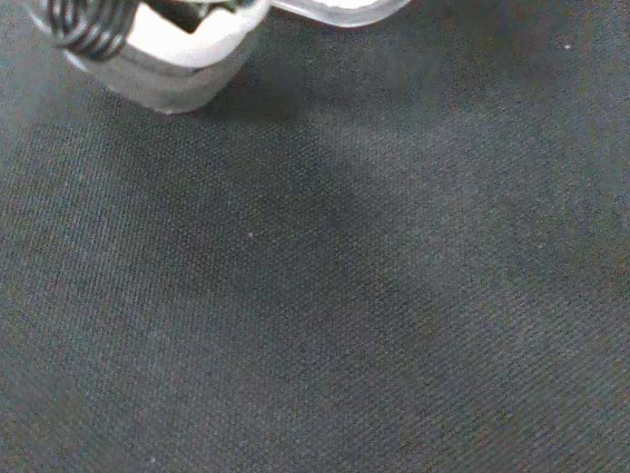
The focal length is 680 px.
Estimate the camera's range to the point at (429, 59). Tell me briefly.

In camera coordinates, the point at (429, 59) has a depth of 0.133m.

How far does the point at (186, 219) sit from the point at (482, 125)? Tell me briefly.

The point at (482, 125) and the point at (186, 219) sit about 0.056m from each other.

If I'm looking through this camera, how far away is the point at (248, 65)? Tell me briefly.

The point at (248, 65) lies at roughly 0.131m from the camera.

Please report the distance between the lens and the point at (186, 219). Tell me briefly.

The point at (186, 219) lies at roughly 0.115m from the camera.

